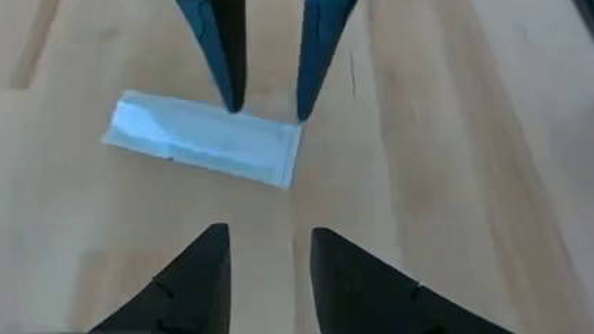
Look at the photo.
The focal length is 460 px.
Is the long packet seen at (202, 141) positioned to the left or right of the gripper in this frame?
=> left
I need the approach-axis distance from the fingertips to the long packet seen at (202, 141). (Unit: centimeters) Leave out the unit.
=> 11.1
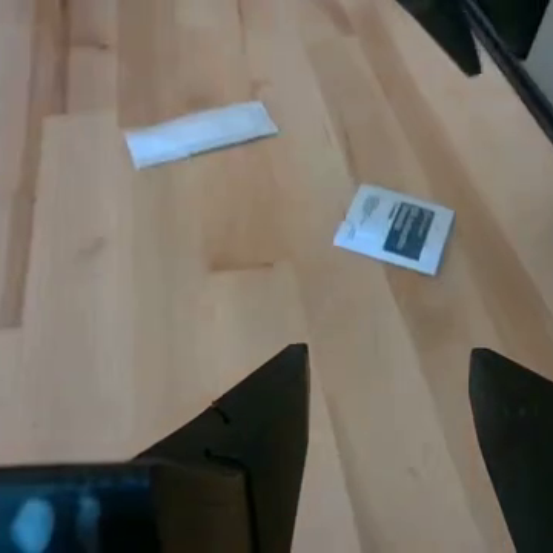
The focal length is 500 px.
I need the approach-axis distance from the fingertips to the matt paper packet seen at (392, 229). (Unit: centimeters) Leave out the unit.
=> 17.3
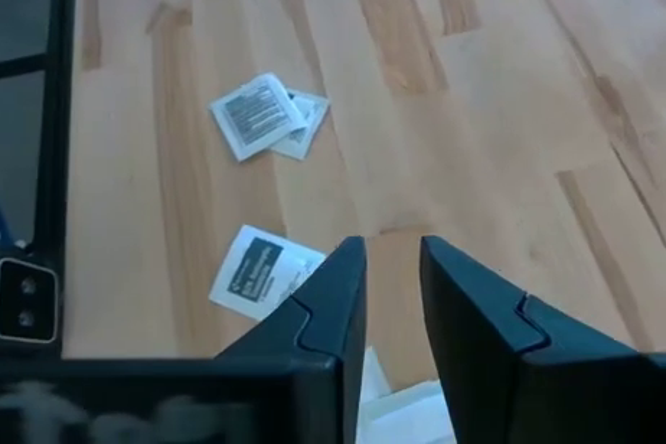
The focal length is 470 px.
I need the approach-axis distance from the fingertips to the packet seen at (402, 408). (Unit: centimeters) Leave out the unit.
=> 9.5
